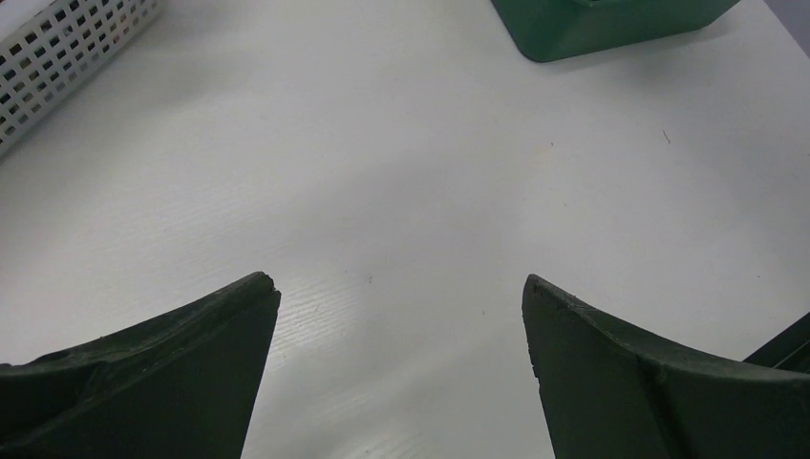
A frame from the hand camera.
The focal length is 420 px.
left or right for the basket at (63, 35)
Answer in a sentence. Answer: To line up with the basket at (63, 35), the gripper must shift left.
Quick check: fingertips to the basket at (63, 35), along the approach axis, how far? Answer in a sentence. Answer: The gripper's remaining advance to be level with the basket at (63, 35) is 167 mm.
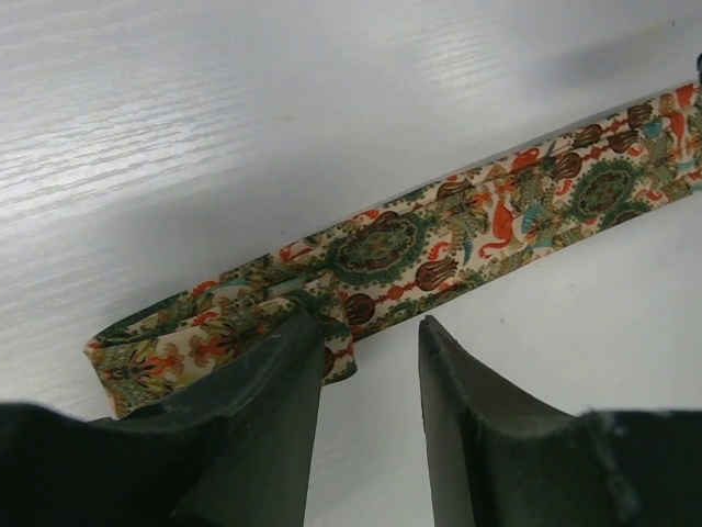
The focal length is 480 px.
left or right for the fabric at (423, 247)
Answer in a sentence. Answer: To line up with the fabric, the gripper must shift right.
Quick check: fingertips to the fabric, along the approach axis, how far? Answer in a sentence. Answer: The gripper's remaining advance to be level with the fabric is 42 mm.
